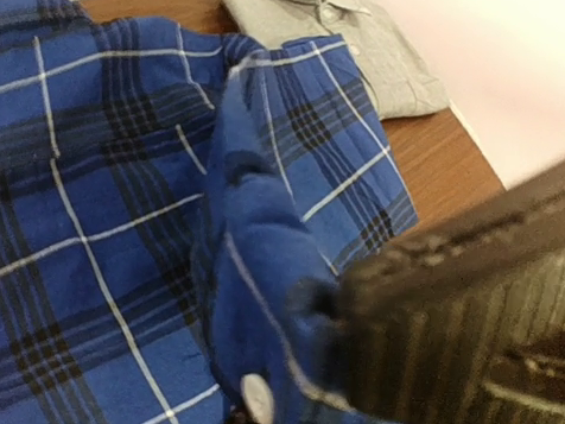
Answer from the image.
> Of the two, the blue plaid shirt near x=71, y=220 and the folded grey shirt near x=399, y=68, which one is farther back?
The folded grey shirt
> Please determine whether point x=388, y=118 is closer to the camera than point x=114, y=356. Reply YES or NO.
NO
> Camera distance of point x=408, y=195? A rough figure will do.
Approx. 35 cm
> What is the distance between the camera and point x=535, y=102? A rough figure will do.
Approx. 45 cm
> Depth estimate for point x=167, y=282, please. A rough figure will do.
Approx. 24 cm
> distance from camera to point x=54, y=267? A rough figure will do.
Approx. 21 cm
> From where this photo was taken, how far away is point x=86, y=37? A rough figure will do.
Approx. 26 cm
